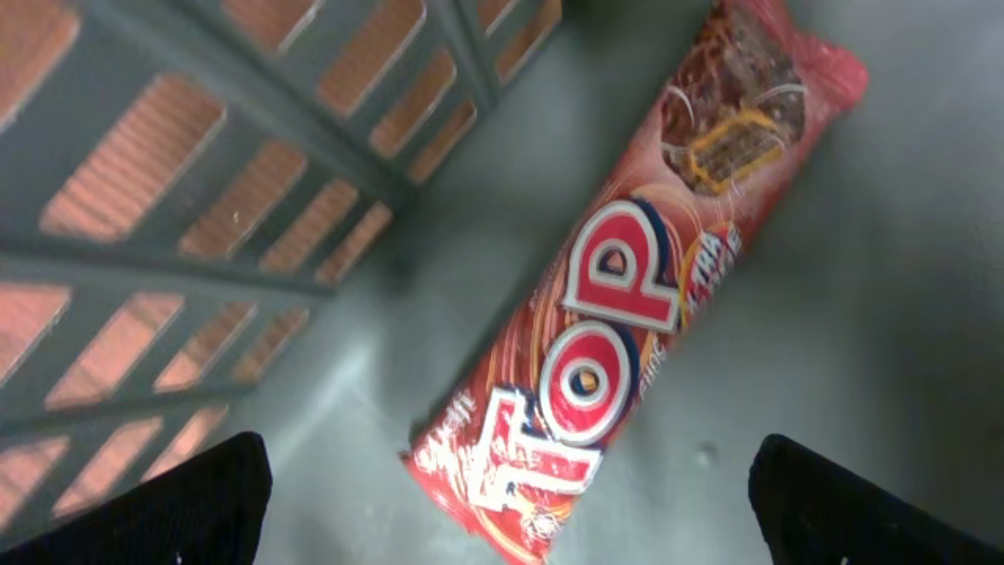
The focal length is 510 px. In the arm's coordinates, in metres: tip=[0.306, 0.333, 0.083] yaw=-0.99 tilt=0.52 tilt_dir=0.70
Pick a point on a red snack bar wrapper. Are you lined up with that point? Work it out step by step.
Red snack bar wrapper: at (507, 454)
Where the gripper would land: (512, 417)
Gap right in the picture ≈ -0.002 m
Gap up in the picture ≈ -0.010 m
Picture right, in the arm's axes = (cos(yaw), sin(yaw)) = (cos(-0.99), sin(-0.99)) = (0.549, -0.836)
Picture up, in the arm's axes = (-sin(yaw), cos(yaw)) = (0.836, 0.549)
Move = gap right * picture right + gap up * picture up = -0.002 * (0.549, -0.836) + (-0.010) * (0.836, 0.549) = (-0.009, -0.004) m
New position = tip + move = (0.306, 0.333) + (-0.009, -0.004) = (0.297, 0.329) m
Length of the move = sqrt((-0.009)^2 + (-0.004)^2) = 0.010 m
Lined up (within 0.02 m)? 0.010 < 0.02, so yes
